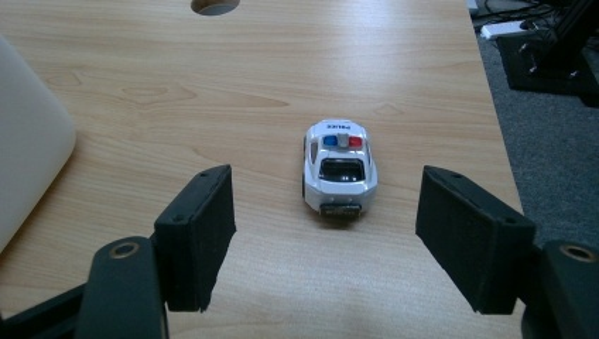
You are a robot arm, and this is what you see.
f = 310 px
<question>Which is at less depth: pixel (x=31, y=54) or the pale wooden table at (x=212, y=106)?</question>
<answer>the pale wooden table at (x=212, y=106)</answer>
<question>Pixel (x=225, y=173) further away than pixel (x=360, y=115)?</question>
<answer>no</answer>
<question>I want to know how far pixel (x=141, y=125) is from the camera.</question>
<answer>22 cm</answer>
